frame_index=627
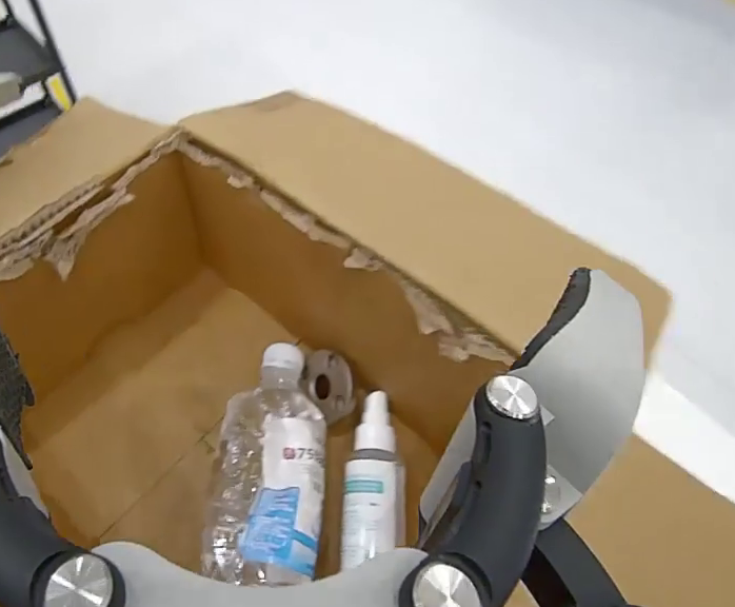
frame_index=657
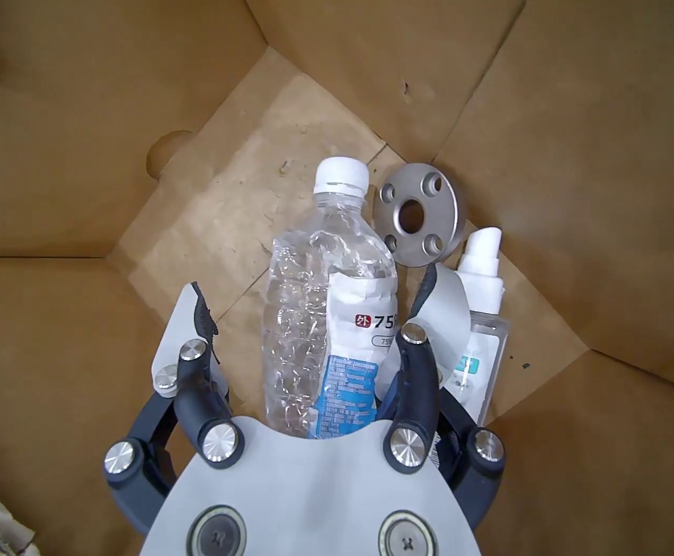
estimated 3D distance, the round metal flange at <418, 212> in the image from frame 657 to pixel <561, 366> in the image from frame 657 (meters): 0.13
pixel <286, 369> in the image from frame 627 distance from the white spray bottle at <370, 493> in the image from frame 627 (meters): 0.10
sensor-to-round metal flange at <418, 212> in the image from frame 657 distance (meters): 0.15
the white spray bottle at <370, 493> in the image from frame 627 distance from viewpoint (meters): 0.33
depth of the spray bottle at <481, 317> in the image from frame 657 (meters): 0.14
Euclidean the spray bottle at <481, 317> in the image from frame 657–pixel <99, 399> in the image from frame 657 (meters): 0.22
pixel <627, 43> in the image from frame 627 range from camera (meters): 1.87
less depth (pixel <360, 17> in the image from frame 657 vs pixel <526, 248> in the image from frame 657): pixel <360, 17> in the image from frame 657
